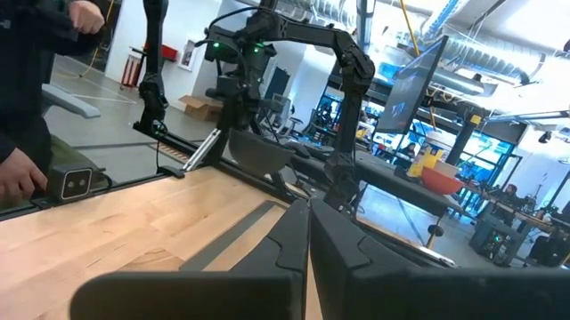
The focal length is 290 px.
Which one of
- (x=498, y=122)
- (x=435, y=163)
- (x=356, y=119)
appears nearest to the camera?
(x=356, y=119)

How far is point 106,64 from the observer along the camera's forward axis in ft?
17.88

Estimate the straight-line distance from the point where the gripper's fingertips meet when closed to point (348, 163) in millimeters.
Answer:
659

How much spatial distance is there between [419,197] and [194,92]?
5.12 metres

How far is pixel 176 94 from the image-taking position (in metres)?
5.48

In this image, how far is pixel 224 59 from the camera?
2.023 feet

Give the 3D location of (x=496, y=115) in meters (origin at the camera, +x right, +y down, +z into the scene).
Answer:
(3.513, -0.769, 4.705)

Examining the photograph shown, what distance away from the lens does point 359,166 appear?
3.546ft

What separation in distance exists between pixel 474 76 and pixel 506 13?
1.11 meters

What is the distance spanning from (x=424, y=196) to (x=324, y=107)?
4236mm

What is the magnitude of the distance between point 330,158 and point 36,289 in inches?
24.52

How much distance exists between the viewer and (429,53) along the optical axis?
3.533 ft

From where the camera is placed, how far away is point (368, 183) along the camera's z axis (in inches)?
42.47

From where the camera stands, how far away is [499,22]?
3.96 m

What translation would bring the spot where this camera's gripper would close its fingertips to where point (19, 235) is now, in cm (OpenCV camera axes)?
(-31.8, 6.7, 22.5)

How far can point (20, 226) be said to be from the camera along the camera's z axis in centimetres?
34.9

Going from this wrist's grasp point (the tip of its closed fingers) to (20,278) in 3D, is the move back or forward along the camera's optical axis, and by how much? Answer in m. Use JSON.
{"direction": "forward", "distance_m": 0.176}

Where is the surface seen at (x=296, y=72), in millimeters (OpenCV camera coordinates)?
(242, -1621, 5238)

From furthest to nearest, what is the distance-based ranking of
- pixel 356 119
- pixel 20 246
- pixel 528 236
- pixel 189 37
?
pixel 189 37 > pixel 528 236 > pixel 356 119 > pixel 20 246

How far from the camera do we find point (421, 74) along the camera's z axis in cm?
108.9

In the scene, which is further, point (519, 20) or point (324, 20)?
point (324, 20)

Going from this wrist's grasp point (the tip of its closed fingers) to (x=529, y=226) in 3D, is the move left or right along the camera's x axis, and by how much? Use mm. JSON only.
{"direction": "right", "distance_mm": 3179}

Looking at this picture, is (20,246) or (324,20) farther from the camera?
(324,20)

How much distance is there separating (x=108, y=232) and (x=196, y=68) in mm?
5428

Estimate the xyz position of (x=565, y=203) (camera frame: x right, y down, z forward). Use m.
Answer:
(3.984, 0.584, 4.045)

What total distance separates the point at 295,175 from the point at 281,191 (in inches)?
8.54

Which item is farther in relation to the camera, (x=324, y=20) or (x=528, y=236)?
(x=324, y=20)
